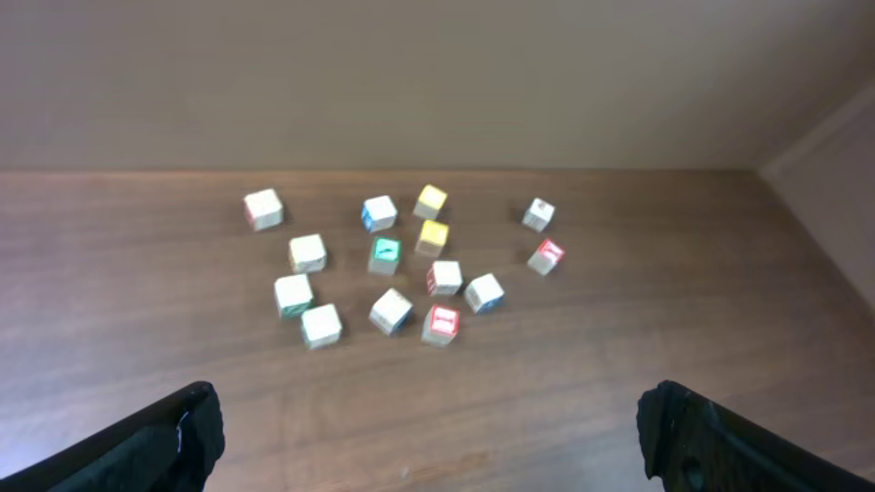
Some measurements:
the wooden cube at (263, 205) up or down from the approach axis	down
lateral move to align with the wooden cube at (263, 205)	19.5 centimeters to the left
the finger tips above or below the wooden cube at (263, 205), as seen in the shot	below
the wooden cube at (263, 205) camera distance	49.0 centimeters
